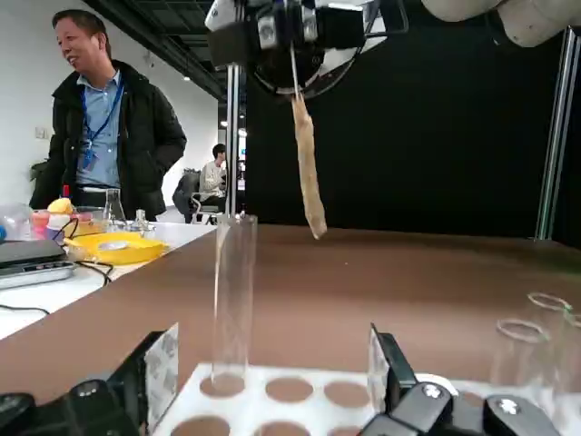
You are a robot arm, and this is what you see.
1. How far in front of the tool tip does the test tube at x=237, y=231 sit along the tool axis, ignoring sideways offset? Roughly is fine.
That'd be 0.02 m.
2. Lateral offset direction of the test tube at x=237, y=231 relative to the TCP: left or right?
From what I can see, left.
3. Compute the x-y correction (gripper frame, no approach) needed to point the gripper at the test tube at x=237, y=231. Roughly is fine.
It's 0.02 m to the left and 0.04 m up in the gripper's frame.
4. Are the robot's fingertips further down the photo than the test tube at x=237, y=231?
Yes.
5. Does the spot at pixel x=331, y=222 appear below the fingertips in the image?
No.
